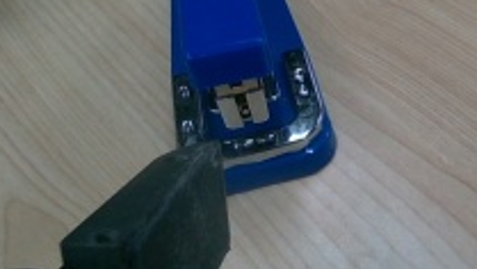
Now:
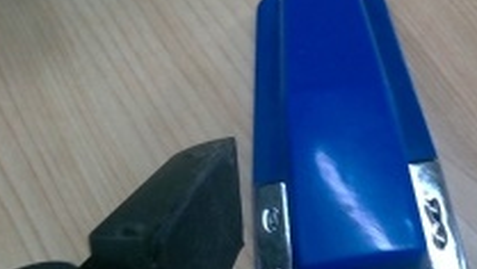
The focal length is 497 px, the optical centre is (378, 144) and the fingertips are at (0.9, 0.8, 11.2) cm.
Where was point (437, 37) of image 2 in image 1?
out of view
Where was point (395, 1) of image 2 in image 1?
out of view
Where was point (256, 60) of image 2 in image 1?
[172, 10]
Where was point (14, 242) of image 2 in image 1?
out of view
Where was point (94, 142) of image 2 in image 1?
[48, 74]
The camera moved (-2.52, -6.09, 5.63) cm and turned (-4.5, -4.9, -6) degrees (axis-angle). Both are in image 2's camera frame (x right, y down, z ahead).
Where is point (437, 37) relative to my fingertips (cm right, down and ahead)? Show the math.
In image 1: out of view, so can't triangulate
Estimated depth ≈ 19.0 cm
Right of the camera = (x - centre x) * depth / focal length = (437 - 378) * 19.0 / 497 = 2.3 cm
Down from the camera = (y - centre y) * depth / focal length = (37 - 144) * 19.0 / 497 = -4.1 cm
Offset = (right, down, depth) - fingertips = (2.3, -4.1, 19.0) - (0.9, 0.8, 11.2) = (1.4, -4.9, 7.8) cm
Is that point where the fingertips would close? no
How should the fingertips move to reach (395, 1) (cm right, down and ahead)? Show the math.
In image 1: out of view, so can't triangulate
Estimated depth ≈ 20.0 cm
Right of the camera = (x - centre x) * depth / focal length = (395 - 378) * 20.0 / 497 = 0.7 cm
Down from the camera = (y - centre y) * depth / focal length = (1 - 144) * 20.0 / 497 = -5.8 cm
Offset = (right, down, depth) - fingertips = (0.7, -5.8, 20.0) - (0.9, 0.8, 11.2) = (-0.2, -6.6, 8.8) cm
Is that point where the fingertips would close? no
